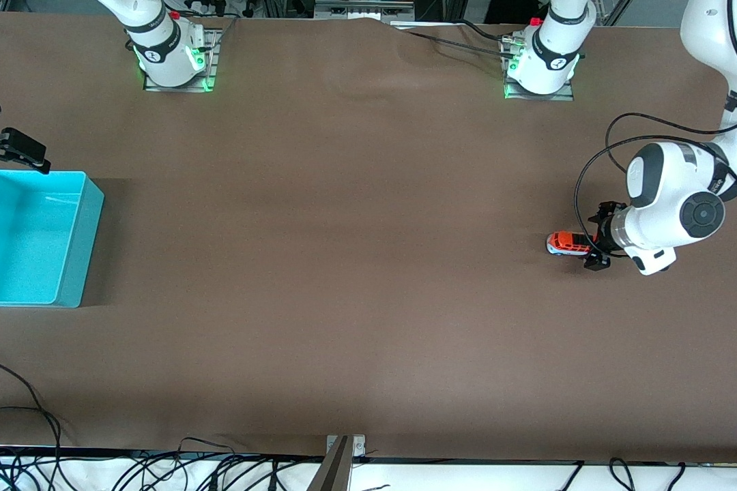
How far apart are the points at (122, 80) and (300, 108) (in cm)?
51.3
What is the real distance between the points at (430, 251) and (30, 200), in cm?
103.2
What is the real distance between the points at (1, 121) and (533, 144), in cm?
146.2
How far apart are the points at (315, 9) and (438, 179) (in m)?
1.487
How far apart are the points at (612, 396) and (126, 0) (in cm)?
141.9
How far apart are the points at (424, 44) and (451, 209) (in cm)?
50.6
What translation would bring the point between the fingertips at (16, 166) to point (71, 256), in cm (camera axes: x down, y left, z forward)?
14.9, 13.2, 34.8
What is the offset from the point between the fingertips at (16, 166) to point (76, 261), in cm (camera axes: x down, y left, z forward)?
16.1, 13.0, 36.3
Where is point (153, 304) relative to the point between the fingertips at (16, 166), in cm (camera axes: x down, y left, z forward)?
26.4, -5.3, 36.3
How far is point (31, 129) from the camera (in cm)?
121.8
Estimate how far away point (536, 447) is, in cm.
95.8
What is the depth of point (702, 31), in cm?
62.2
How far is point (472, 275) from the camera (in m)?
1.077
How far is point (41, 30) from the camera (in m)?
1.318
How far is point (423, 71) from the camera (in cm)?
124.6
